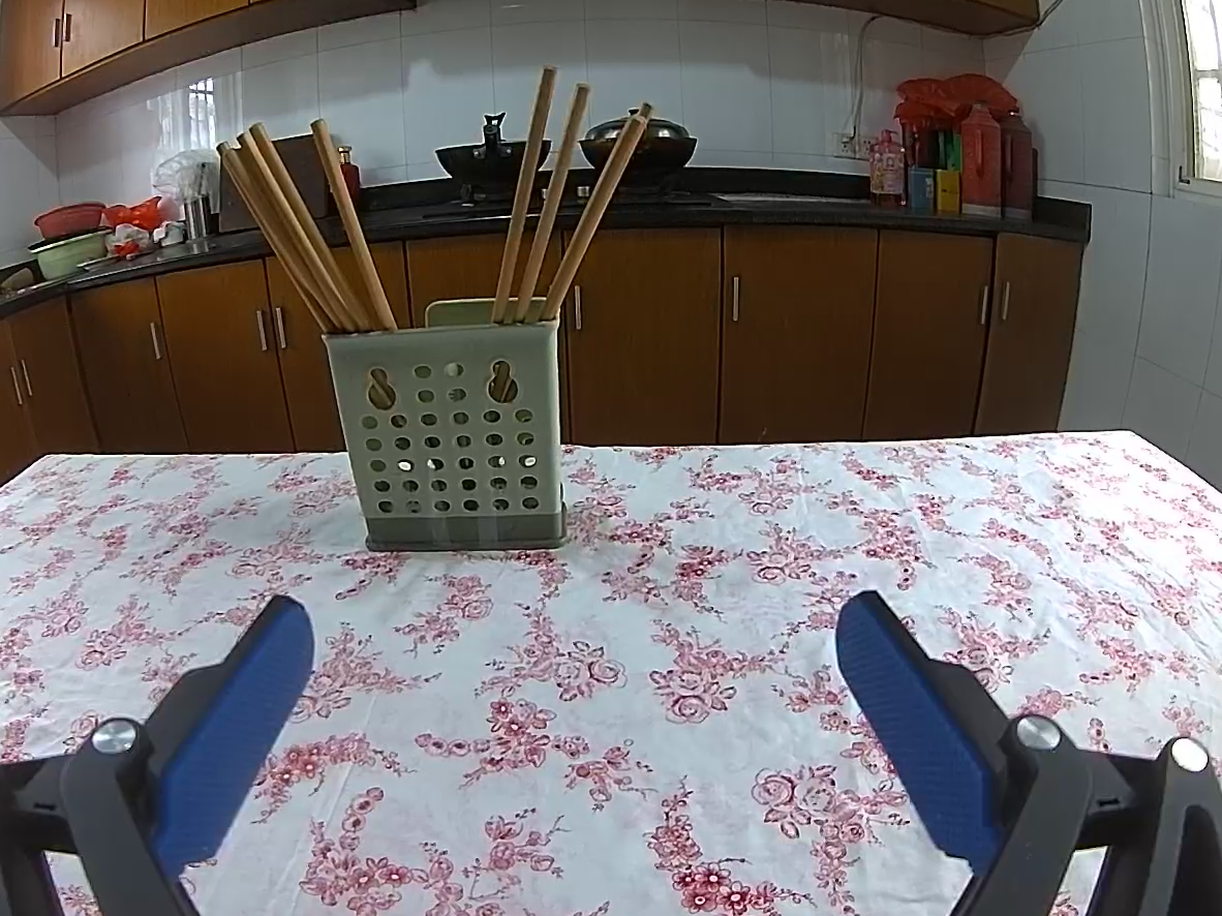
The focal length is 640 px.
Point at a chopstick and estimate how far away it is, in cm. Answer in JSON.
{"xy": [553, 202], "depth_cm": 28.8}
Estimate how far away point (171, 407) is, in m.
1.575
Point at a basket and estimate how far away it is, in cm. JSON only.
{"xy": [450, 411], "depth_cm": 35.2}
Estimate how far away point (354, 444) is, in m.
0.361
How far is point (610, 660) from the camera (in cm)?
29.3
